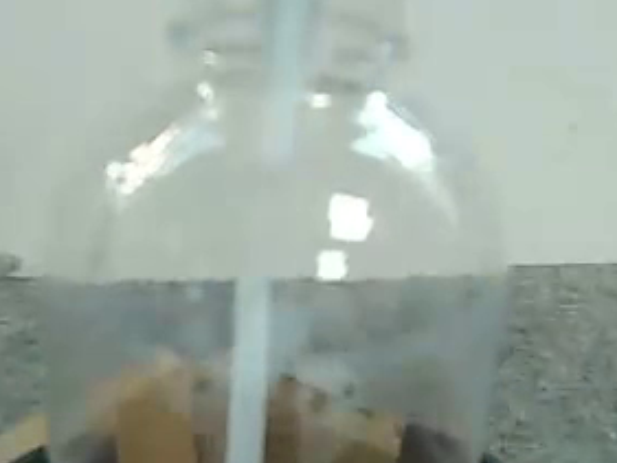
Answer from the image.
[request] what depth is point (561, 424) at
[millimetres]
[reply] 225
[request] What distance is point (75, 141) from the camera at? [millimetres]
[reply] 270
[request] camera to point (16, 91) distance pls
[millimetres]
[reply] 262
[request] Find the distance between point (479, 233) and the camera. [millimetres]
[reply] 297
[request] how far away is point (20, 71) from the camera in this shot
[millimetres]
[reply] 261
[request] I'd like the distance from the camera to point (613, 73). [millimetres]
[reply] 287
[request] What's the range from the camera to point (429, 55)? [millimetres]
[reply] 277
[request] Give an estimate of the distance between point (479, 233) and point (613, 73). [millimetres]
[reply] 58
